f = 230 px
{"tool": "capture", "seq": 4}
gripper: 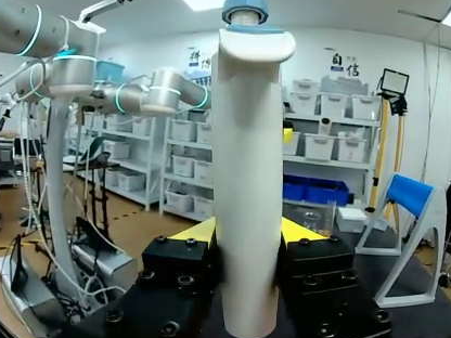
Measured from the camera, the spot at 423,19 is 1.4 m away.
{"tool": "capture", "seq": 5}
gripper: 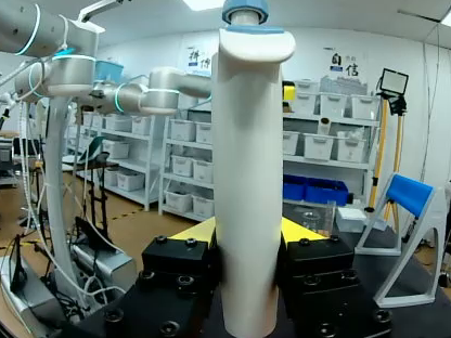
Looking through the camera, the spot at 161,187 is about 2.8 m away.
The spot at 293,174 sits 2.7 m from the camera.
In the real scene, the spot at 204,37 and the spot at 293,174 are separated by 2.3 m, point to point.
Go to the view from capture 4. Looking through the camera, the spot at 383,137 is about 1.7 m away.
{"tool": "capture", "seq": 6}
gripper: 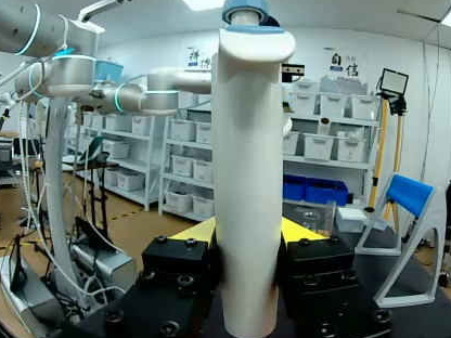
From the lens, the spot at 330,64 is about 2.4 m away.
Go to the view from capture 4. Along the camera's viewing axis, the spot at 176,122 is 2.6 m out.
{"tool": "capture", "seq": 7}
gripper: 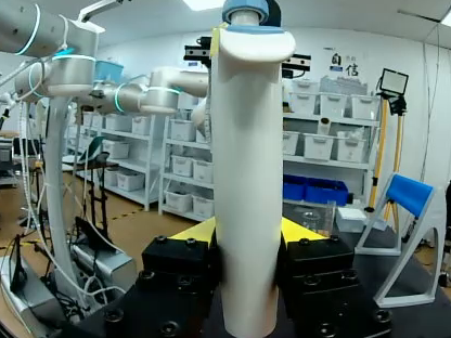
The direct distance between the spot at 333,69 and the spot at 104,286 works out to 3.0 m.
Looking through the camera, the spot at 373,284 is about 0.4 m away.
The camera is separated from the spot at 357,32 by 2.2 m.
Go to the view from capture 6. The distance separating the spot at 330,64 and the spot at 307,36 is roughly 0.5 m.
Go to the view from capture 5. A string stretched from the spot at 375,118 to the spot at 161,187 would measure 2.5 m.
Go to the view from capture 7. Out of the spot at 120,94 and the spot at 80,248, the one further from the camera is the spot at 80,248.
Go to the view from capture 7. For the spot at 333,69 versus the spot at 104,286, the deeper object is the spot at 333,69.
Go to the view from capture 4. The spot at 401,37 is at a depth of 1.9 m.
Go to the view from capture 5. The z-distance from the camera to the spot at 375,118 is 1.8 m.
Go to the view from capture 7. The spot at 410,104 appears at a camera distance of 2.0 m.
